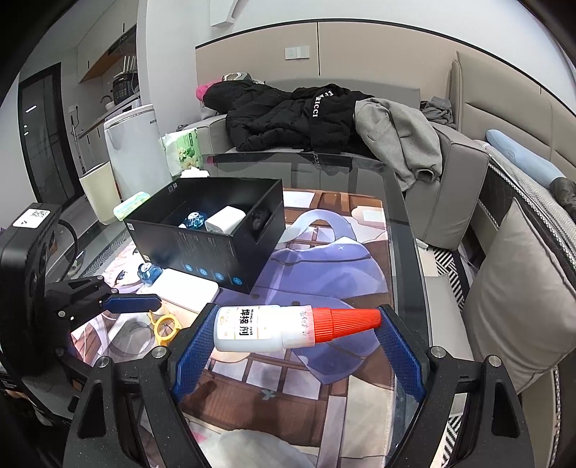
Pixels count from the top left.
what's the real distance the green case located at (131, 205) to the small blue bottle located at (194, 220)
Measure in mm. Number only.
175
what's the real distance the tissue pack located at (183, 151) to point (257, 341)
Measure in mm. Number only.
567
what's the real distance the open black box located at (216, 248) to the white charger located at (225, 223)
Measure in mm. Number only.
93
what's the real distance point (291, 225) to the white glue bottle located at (252, 327)
Measure in mm. Number only.
222
